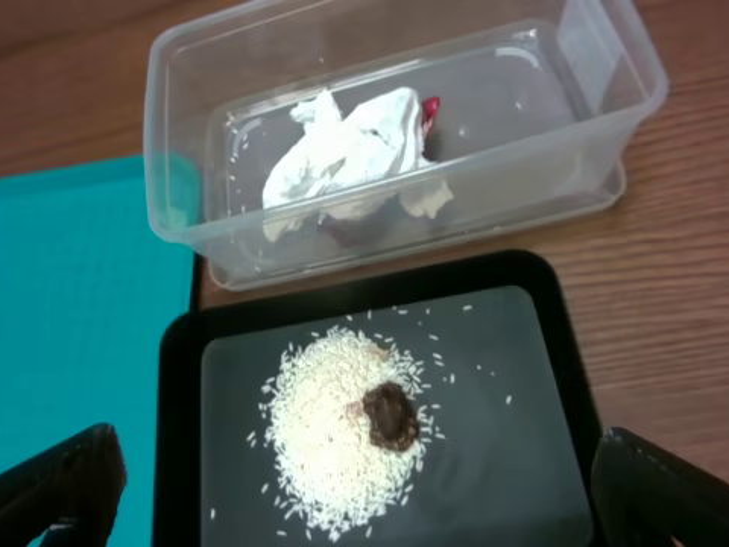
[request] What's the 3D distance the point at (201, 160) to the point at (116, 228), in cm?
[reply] 10.4 cm.
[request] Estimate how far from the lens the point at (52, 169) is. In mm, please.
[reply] 492 mm.
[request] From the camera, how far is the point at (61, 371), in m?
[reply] 0.396 m.
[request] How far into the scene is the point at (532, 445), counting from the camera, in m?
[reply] 0.310 m.
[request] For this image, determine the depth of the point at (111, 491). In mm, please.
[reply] 90 mm.
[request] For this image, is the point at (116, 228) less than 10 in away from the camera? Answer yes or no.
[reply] No.
